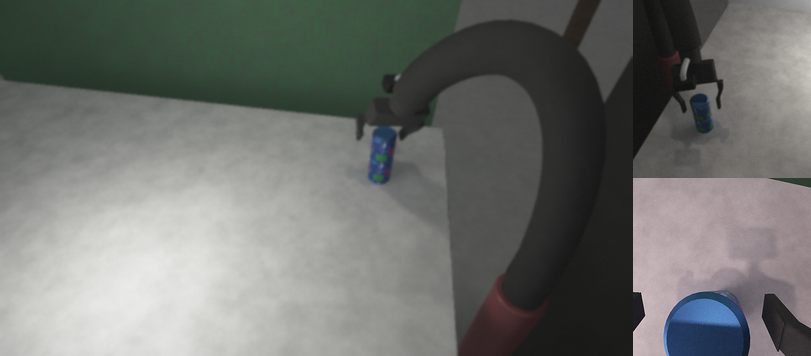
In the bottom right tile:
(1) How far does the can at x=707, y=326 lie from the point of view of this shot? Use cm. Just the number.
Solution: 8.0
(2) I need the actual distance from the spot at x=804, y=304 to the spot at x=669, y=274, not the on-screen one. Use cm. Just the number.
Solution: 21.0
(3) How far is the spot at x=753, y=298 from where the picture was taken? Use cm. Just the number.
Solution: 21.0
(4) quick q: the spot at x=796, y=249 under 50 centimetres from the cam? (Y/N)
Solution: Y.
(5) So how far away from us is the spot at x=761, y=328 in this picture? Use cm. Just the number.
Solution: 20.2
